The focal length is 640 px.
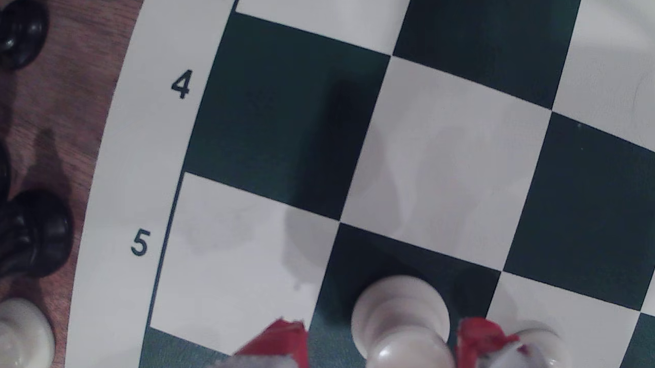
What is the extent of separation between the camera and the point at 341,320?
0.451 feet

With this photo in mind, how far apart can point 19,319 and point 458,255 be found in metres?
0.108

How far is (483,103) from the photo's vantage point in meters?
0.133

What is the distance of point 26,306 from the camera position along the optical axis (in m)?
0.140

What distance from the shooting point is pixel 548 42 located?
131mm

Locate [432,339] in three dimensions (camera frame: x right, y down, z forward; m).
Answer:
(0.018, 0.027, 0.106)

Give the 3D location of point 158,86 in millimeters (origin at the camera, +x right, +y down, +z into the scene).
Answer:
(-39, -22, 137)

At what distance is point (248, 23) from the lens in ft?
0.443

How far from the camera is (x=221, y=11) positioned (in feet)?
0.444

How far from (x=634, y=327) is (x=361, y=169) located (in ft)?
0.246

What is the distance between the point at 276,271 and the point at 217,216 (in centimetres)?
1.8

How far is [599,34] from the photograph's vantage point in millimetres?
130

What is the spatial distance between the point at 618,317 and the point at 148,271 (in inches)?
4.34

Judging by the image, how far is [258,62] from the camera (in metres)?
0.135

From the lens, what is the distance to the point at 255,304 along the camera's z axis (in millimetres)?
139

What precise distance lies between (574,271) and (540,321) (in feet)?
0.045

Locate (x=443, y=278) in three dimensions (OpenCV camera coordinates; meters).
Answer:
(0.025, 0.021, 0.136)

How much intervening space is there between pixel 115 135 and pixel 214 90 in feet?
0.086
